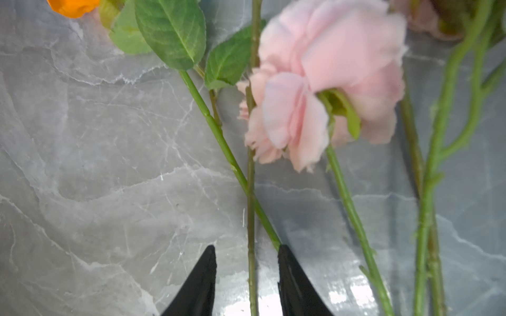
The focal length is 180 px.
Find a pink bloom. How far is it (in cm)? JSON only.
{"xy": [331, 43], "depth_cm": 6.1}
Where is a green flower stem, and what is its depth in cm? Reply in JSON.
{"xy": [373, 275], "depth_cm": 10.1}
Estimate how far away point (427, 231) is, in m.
0.094
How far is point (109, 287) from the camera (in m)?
0.153
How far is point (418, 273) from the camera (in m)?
0.095
